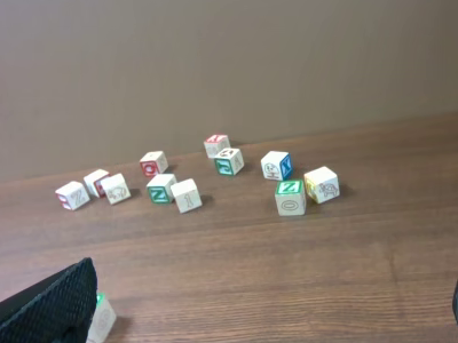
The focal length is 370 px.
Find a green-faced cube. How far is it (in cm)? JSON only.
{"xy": [291, 189], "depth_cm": 43.4}
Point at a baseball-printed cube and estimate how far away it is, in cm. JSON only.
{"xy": [71, 193], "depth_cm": 54.4}
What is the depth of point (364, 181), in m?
0.476
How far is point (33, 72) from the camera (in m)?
0.608
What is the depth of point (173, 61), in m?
0.592
